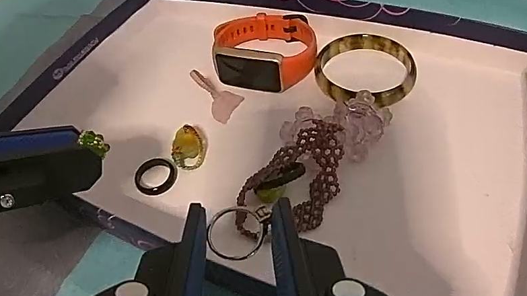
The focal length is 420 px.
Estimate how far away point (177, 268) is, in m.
0.090
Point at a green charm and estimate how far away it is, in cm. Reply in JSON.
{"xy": [93, 141], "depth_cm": 15.8}
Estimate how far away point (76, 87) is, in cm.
26.9
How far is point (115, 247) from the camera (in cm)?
19.0
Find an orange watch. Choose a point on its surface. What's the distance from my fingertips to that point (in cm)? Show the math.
Where the fingertips would meet: pixel (238, 228), depth ~ 12.9 cm
Orange watch: pixel (242, 68), depth ~ 24.2 cm
Forward = object depth - fingertip depth = 24.2 - 12.9 = 11.3 cm
Right of the fingertips ~ 0.3 cm
Down from the fingertips ~ -6.3 cm
Straight-line distance = sqrt(forward**2 + right**2 + down**2) = sqrt(11.3**2 + 0.3**2 + (-6.3)**2) = 12.9 cm
